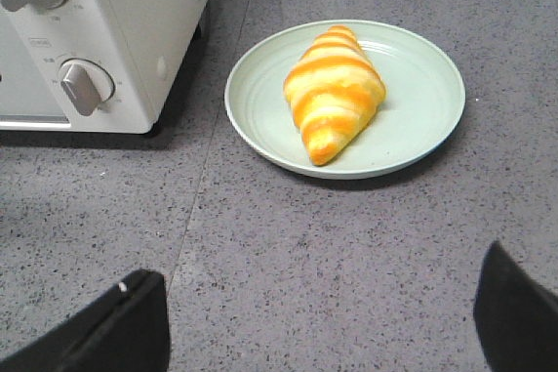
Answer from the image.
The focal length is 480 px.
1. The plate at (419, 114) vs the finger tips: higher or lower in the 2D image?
higher
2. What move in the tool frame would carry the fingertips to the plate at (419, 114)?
8.8 cm right, 2.8 cm down, 29.6 cm forward
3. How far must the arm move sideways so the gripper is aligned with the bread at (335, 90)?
1.5 cm right
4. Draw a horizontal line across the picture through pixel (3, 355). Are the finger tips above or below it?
above
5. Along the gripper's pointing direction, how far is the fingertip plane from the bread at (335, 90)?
around 27.0 cm
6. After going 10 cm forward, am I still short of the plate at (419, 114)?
yes
